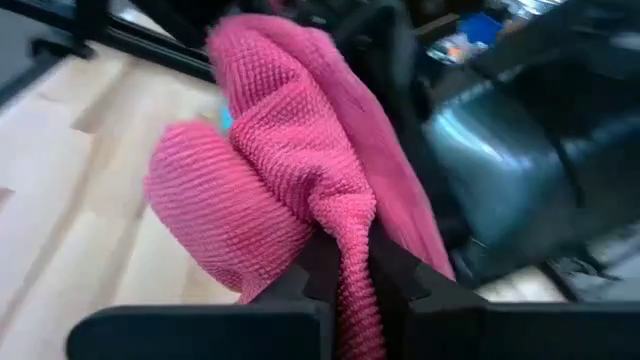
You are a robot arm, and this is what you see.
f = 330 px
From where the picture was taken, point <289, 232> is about 91 millimetres away.
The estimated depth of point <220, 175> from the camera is 87 millimetres.
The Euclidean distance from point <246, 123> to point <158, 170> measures 27 millimetres.
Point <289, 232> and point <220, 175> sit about 24 millimetres from each other.
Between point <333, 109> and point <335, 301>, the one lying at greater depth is point <333, 109>.
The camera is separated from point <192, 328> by 34 millimetres.
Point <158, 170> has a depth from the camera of 87 millimetres.
